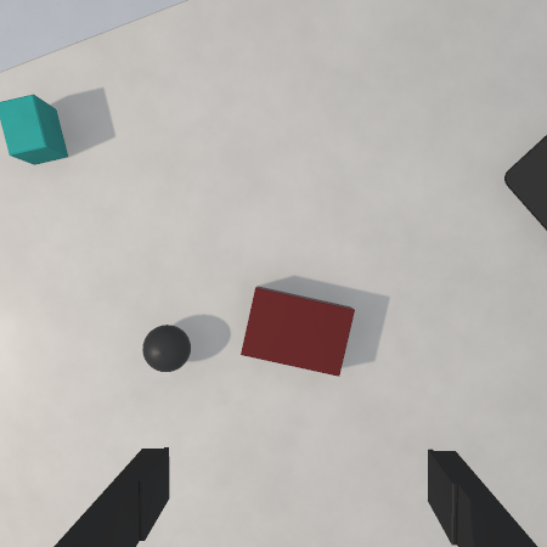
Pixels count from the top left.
To line the hand up with the block at column 32, row 130, how far left or right, and how far up or down? -> Left 9 inches and up 7 inches
How should the jaws travel relative to themselves to get to point column 204, row 167? -> Left 4 inches, up 6 inches and forward 13 inches
What is the distance that the fingertips are from the ball? -> 12 inches
What distance along the pointing axis separates the jaws from the block at column 298, row 331? -> 12 inches
